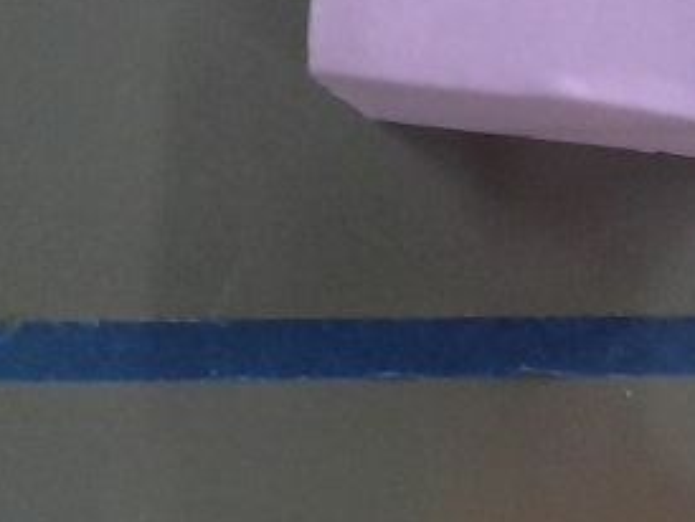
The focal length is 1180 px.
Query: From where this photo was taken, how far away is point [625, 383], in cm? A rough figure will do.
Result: 18 cm
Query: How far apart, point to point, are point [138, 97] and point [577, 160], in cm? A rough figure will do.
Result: 7 cm
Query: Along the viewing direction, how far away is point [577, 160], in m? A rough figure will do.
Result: 0.18 m
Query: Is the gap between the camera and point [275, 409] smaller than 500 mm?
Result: Yep
